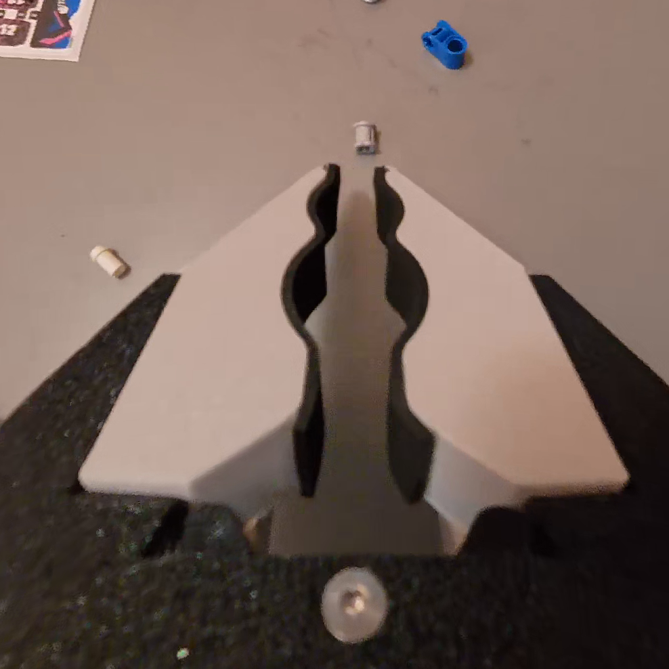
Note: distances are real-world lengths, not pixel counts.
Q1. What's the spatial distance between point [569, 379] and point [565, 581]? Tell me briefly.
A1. Just about 30mm.

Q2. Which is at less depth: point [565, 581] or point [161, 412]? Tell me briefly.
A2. Point [565, 581] is the nearer one.

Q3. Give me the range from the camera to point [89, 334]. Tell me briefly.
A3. 166mm.

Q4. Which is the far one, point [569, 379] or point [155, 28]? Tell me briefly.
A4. Point [155, 28] is further.

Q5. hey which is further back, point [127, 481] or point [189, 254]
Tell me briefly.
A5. My answer is point [189, 254].

